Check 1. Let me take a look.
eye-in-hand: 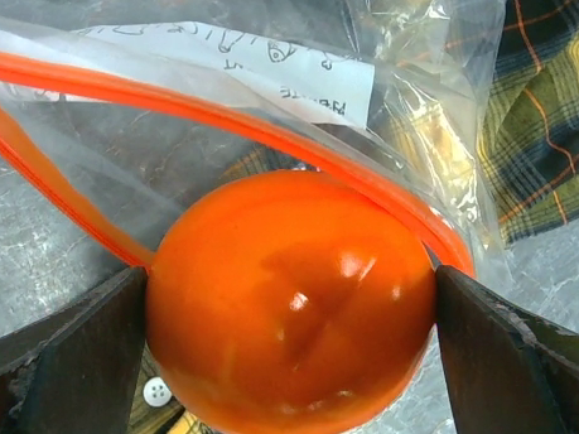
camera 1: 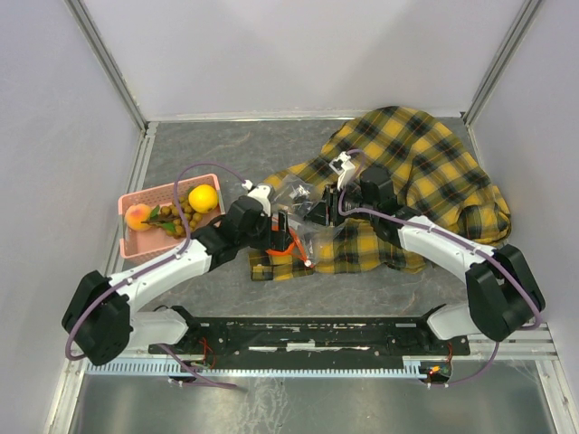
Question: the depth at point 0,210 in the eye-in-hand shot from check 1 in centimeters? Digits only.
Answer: 20.6

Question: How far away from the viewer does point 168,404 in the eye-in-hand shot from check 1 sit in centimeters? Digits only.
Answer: 21.9

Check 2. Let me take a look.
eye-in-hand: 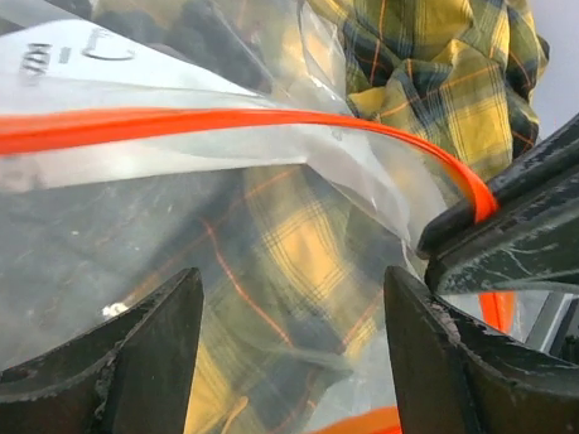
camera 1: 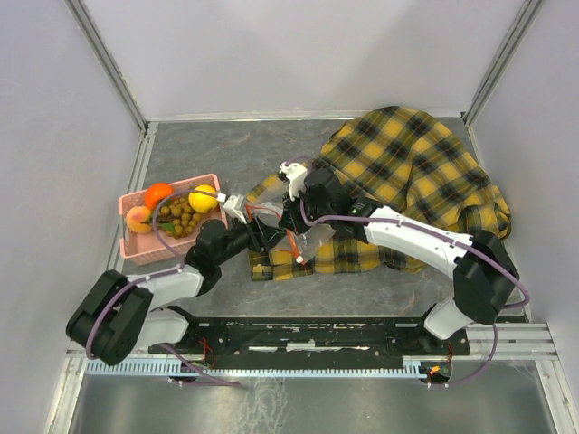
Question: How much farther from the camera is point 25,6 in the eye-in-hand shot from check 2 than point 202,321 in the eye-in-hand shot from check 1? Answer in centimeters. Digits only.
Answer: 11.8

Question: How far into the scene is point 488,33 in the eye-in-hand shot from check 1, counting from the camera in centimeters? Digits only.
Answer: 25.2

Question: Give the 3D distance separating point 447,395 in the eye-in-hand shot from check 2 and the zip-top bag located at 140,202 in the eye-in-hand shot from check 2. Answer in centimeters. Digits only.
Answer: 19.1

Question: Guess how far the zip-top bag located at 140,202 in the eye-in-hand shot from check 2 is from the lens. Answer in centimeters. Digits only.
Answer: 24.4

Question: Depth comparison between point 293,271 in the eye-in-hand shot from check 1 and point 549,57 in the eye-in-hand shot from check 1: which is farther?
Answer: point 549,57 in the eye-in-hand shot from check 1

